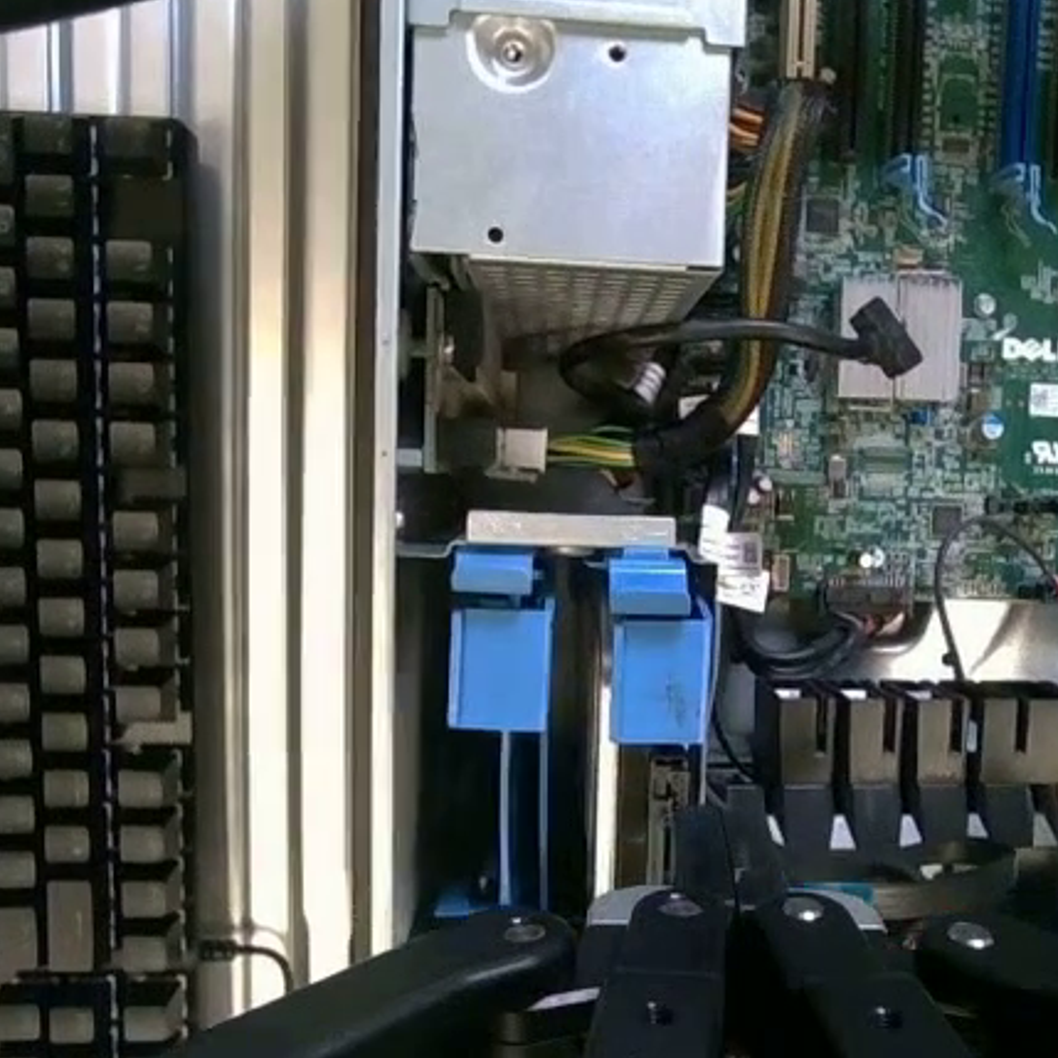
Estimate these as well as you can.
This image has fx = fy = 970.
Prompt: Quick check: width of the blue bay bracket at pixel [659, 615] in centimeters? No need to be exact.
Response: 2

Prompt: length the blue bay bracket at pixel [659, 615] please
[centimeters] No need to be exact.
Response: 4

Prompt: Tell me which of the black keyboard and the blue bay bracket at pixel [659, 615] sits nearer to the lens.
Response: blue bay bracket

